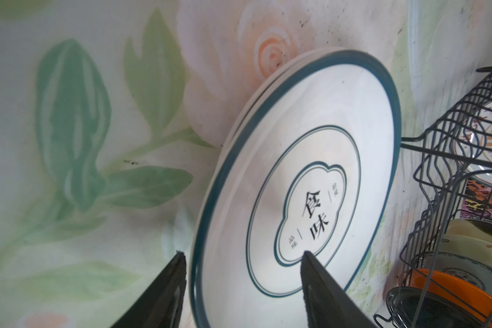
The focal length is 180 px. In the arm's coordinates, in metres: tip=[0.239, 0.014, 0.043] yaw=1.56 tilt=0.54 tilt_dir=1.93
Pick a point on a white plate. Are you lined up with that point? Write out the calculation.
White plate: pixel (310, 161)
Going straight down, the gripper lands at: (229, 244)
Gap right in the picture ≈ 0.065 m
Gap up in the picture ≈ 0.038 m
Picture right, in the arm's axes = (cos(yaw), sin(yaw)) = (cos(1.56), sin(1.56)) = (0.011, 1.000)
Picture up, in the arm's axes = (-sin(yaw), cos(yaw)) = (-1.000, 0.011)
Move = gap right × picture right + gap up × picture up = 0.065 × (0.011, 1.000) + 0.038 × (-1.000, 0.011) = (-0.037, 0.065) m
Goal = tip + move = (0.239, 0.014) + (-0.037, 0.065) = (0.202, 0.079) m
Distance to move = √((-0.037)² + 0.065²) = 0.075 m
Lined up (within 0.02 m)? 0.075 ≥ 0.02, so no
